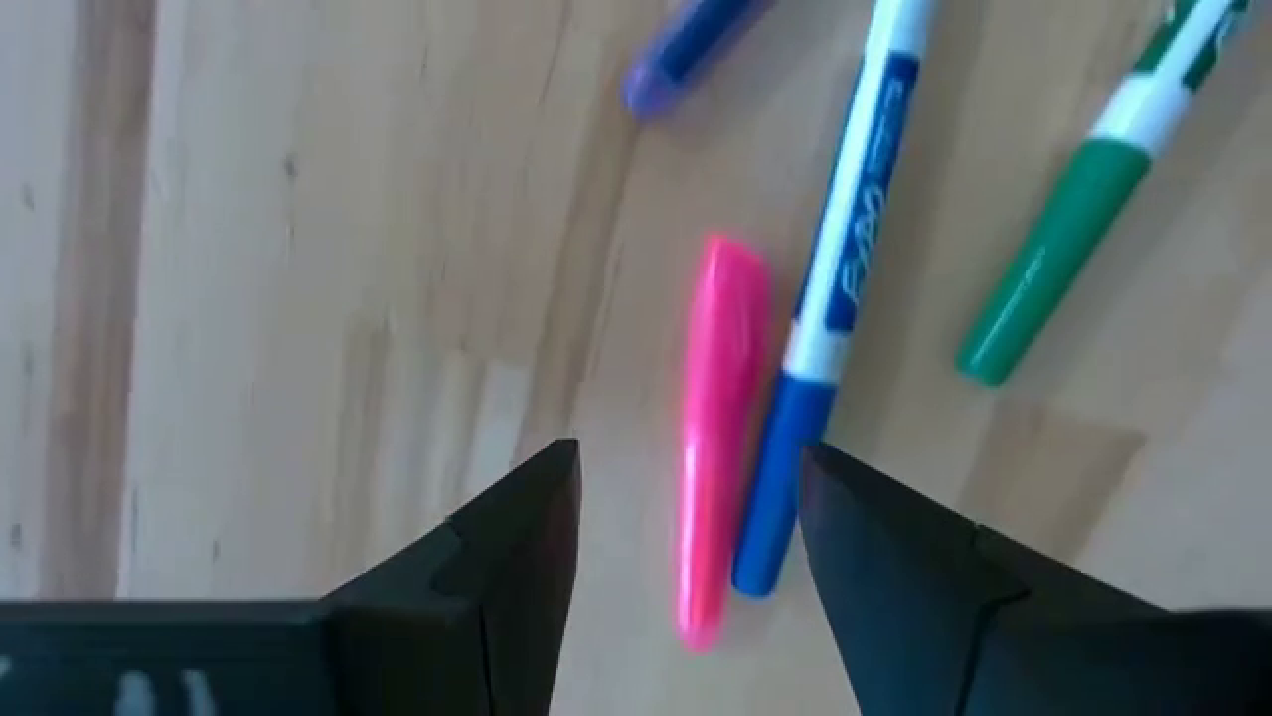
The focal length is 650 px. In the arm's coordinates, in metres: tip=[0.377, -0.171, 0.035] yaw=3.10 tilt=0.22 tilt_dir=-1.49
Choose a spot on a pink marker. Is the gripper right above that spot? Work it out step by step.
Pink marker: at (710, 430)
Spot straight below the gripper: (693, 444)
Offset right in the image ≈ 0.004 m
Offset up in the image ≈ 0.003 m
Image right, in the arm's axes = (cos(yaw), sin(yaw)) = (cos(3.10), sin(3.10)) = (-0.999, 0.042)
Image up, in the arm's axes = (-sin(yaw), cos(yaw)) = (-0.042, -0.999)
Move = offset right · image right + offset up · image up = 0.004 · (-0.999, 0.042) + 0.003 · (-0.042, -0.999) = (-0.004, -0.003) m
Target = tip + move = (0.377, -0.171) + (-0.004, -0.003) = (0.373, -0.174) m
Distance to move = √((-0.004)² + (-0.003)²) = 0.005 m
Lined up (within 0.02 m)? 0.005 < 0.02, so yes
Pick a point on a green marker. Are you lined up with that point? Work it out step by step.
Green marker: at (1084, 251)
Spot straight below the gripper: (693, 444)
Offset right in the image ≈ 0.070 m
Offset up in the image ≈ 0.039 m
Image right, in the arm's axes = (cos(yaw), sin(yaw)) = (cos(3.10), sin(3.10)) = (-0.999, 0.042)
Image up, in the arm's axes = (-sin(yaw), cos(yaw)) = (-0.042, -0.999)
Move = offset right · image right + offset up · image up = 0.070 · (-0.999, 0.042) + 0.039 · (-0.042, -0.999) = (-0.072, -0.036) m
Target = tip + move = (0.377, -0.171) + (-0.072, -0.036) = (0.305, -0.207) m
Distance to move = √((-0.072)² + (-0.036)²) = 0.080 m
Lined up (within 0.02 m)? 0.080 ≥ 0.02, so no
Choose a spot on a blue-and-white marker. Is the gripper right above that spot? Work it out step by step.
Blue-and-white marker: at (835, 299)
Spot straight below the gripper: (693, 444)
Offset right in the image ≈ 0.026 m
Offset up in the image ≈ 0.030 m
Image right, in the arm's axes = (cos(yaw), sin(yaw)) = (cos(3.10), sin(3.10)) = (-0.999, 0.042)
Image up, in the arm's axes = (-sin(yaw), cos(yaw)) = (-0.042, -0.999)
Move = offset right · image right + offset up · image up = 0.026 · (-0.999, 0.042) + 0.030 · (-0.042, -0.999) = (-0.027, -0.029) m
Target = tip + move = (0.377, -0.171) + (-0.027, -0.029) = (0.350, -0.200) m
Distance to move = √((-0.027)² + (-0.029)²) = 0.040 m
Lined up (within 0.02 m)? 0.040 ≥ 0.02, so no
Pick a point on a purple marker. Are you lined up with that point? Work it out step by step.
Purple marker: at (684, 48)
Spot straight below the gripper: (693, 444)
Offset right in the image ≈ -0.002 m
Offset up in the image ≈ 0.075 m
Image right, in the arm's axes = (cos(yaw), sin(yaw)) = (cos(3.10), sin(3.10)) = (-0.999, 0.042)
Image up, in the arm's axes = (-sin(yaw), cos(yaw)) = (-0.042, -0.999)
Move = offset right · image right + offset up · image up = -0.002 · (-0.999, 0.042) + 0.075 · (-0.042, -0.999) = (-0.001, -0.075) m
Target = tip + move = (0.377, -0.171) + (-0.001, -0.075) = (0.376, -0.246) m
Distance to move = √((-0.001)² + (-0.075)²) = 0.075 m
Lined up (within 0.02 m)? 0.075 ≥ 0.02, so no
